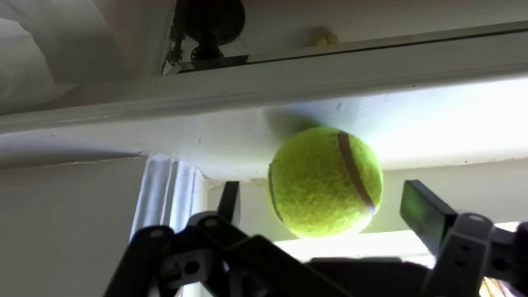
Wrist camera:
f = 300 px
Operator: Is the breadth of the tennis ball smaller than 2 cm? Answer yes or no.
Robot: No.
